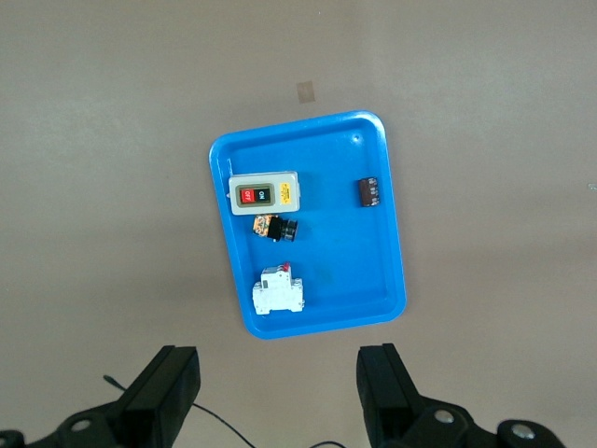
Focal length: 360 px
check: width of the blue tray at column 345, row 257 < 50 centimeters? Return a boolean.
true
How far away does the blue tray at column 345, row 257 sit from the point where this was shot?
0.593 meters
